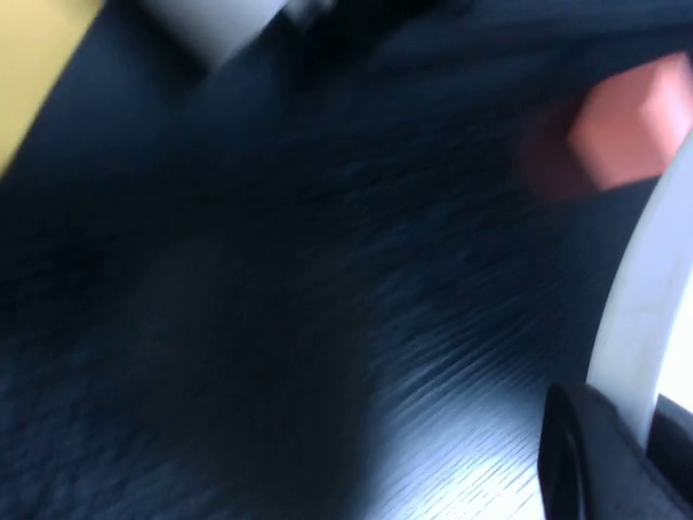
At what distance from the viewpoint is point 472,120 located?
0.261 metres

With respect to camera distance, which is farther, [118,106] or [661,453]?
[118,106]

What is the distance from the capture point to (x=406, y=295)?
0.227 meters

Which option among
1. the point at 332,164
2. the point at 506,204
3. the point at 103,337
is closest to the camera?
the point at 103,337

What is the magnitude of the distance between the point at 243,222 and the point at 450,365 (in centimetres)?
9.2

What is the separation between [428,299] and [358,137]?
0.062m

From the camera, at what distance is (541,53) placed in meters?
0.298

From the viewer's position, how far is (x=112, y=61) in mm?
172

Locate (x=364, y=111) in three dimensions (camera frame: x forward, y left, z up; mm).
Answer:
(226, -8, 55)

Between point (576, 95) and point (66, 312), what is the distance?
0.250 meters

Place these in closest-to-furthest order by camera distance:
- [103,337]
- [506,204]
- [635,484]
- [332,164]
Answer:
[635,484], [103,337], [332,164], [506,204]

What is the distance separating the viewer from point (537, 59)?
29.5 centimetres

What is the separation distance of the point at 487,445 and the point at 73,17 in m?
0.187

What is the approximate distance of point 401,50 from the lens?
0.240m

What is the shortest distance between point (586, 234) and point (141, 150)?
205mm

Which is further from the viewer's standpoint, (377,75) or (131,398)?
(377,75)

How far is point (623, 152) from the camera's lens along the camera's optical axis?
30.0 cm

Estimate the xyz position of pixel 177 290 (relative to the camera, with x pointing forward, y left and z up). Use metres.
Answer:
(0.174, 0.044, -0.006)

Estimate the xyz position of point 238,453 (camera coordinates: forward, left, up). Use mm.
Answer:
(177, 28, -50)

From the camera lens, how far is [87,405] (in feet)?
0.511

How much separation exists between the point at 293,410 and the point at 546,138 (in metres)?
0.176

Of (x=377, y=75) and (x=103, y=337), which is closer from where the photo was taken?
(x=103, y=337)

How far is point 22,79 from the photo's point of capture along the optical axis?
0.155m
